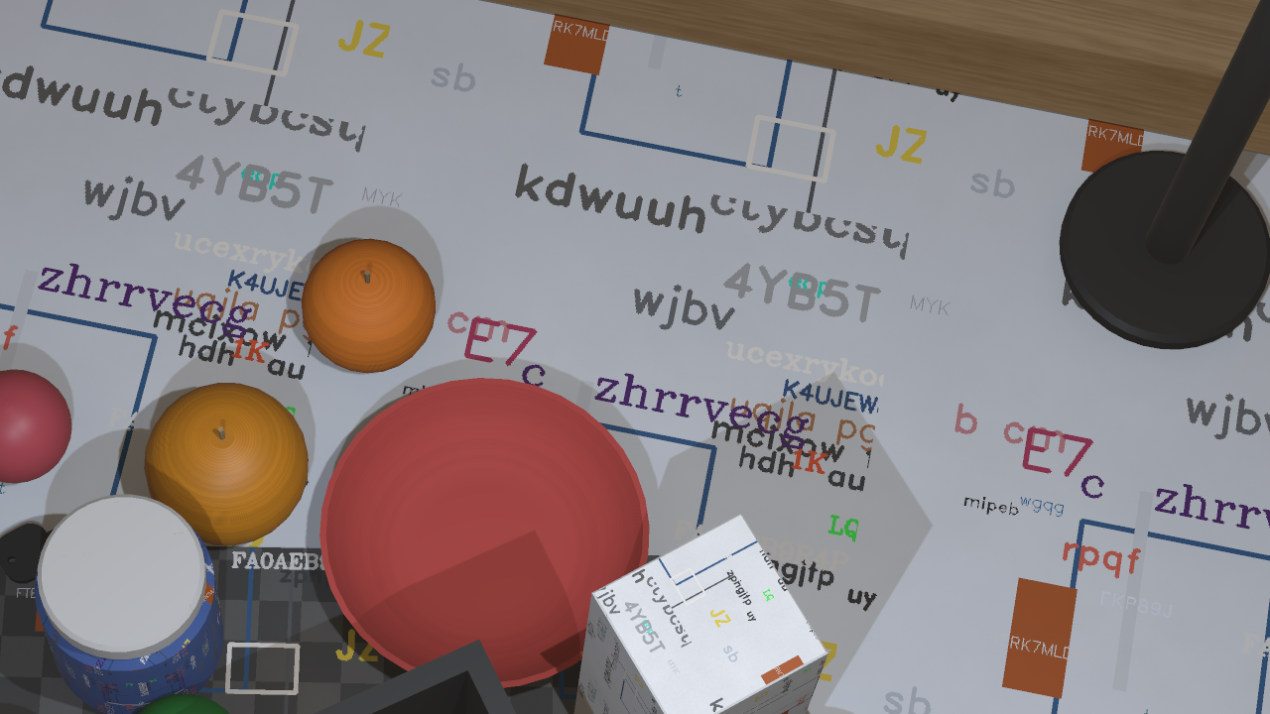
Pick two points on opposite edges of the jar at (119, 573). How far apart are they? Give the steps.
Physical size ~ 9.8 cm
Edge pixels: (96, 498), (159, 697)
Size in the image = sqrt((159 - 96)**2 + (697 - 498)**2) = 209 px
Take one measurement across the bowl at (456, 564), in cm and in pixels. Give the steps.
Physical size ~ 15.1 cm
Edge pixels: (392, 660), (566, 400)
Size in the image = sqrt((566 - 392)**2 + (660 - 400)**2) = 313 px
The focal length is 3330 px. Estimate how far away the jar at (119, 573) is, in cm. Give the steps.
Distance from the camera = focal length * physical size / size in the image = 3330 * 9.8 / 209 = 156.1 cm
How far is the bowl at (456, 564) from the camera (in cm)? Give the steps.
Distance from the camera = focal length * physical size / size in the image = 3330 * 15.1 / 313 = 160.6 cm
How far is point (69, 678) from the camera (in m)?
1.512
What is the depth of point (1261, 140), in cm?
244.1
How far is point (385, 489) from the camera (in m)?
1.578
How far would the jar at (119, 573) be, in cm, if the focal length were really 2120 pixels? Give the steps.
Distance from the camera = focal length * physical size / size in the image = 2120 * 9.8 / 209 = 99.4 cm
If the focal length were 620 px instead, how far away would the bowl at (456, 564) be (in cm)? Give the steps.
Distance from the camera = focal length * physical size / size in the image = 620 * 15.1 / 313 = 29.9 cm
